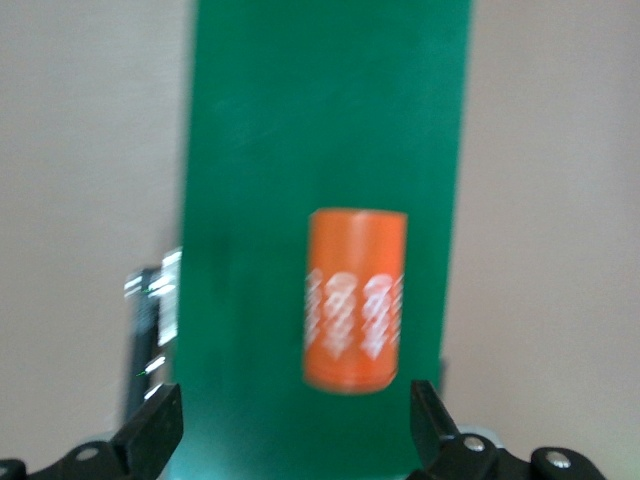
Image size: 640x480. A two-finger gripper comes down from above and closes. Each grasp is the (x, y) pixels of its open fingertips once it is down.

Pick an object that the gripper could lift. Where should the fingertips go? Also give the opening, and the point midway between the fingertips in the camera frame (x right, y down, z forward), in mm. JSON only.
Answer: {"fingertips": [[290, 300], [411, 301]], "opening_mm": 66, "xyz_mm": [16, 30, 206]}

